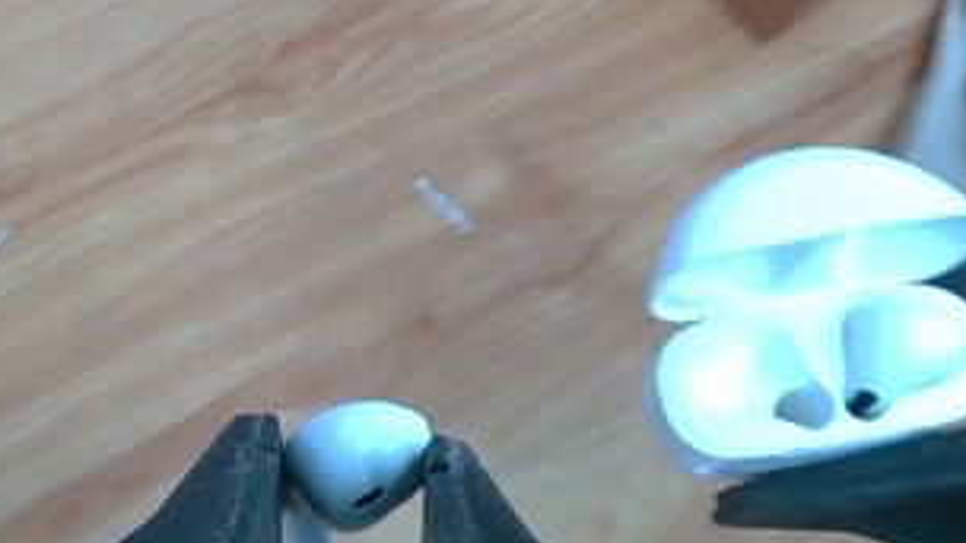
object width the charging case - 4.4 cm
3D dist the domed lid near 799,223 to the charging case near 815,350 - 1.8 cm
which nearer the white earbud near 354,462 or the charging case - The white earbud
